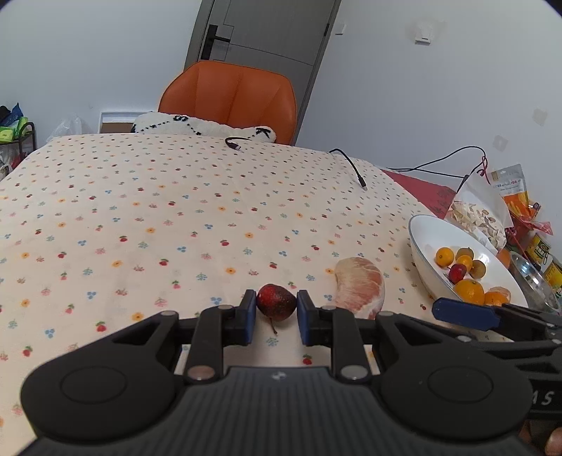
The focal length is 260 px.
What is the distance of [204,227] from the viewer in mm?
235

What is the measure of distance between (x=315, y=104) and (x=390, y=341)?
1.824 m

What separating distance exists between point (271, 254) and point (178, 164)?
0.666 ft

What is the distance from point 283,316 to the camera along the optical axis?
0.153 m

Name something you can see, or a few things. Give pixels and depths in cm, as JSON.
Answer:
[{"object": "cloth", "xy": [141, 218], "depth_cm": 21.9}, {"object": "red fruit", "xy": [276, 306], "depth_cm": 14.8}]

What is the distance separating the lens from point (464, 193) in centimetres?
41.1

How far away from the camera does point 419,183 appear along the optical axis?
66.4 cm

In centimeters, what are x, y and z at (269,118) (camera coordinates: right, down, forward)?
(-2.9, -39.4, 82.3)

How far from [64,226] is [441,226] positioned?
450mm

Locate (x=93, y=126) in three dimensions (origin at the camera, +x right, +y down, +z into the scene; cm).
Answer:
(-115.6, -67.2, 122.3)

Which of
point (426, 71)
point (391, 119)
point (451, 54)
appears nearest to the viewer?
point (451, 54)

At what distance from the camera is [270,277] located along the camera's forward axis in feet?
0.677

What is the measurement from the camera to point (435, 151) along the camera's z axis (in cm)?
89.7

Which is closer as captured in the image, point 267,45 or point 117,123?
point 117,123

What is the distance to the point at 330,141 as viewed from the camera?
1.513m

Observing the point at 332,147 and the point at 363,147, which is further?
the point at 332,147

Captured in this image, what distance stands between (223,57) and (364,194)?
56.62 inches

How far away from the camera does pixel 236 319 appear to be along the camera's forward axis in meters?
0.106
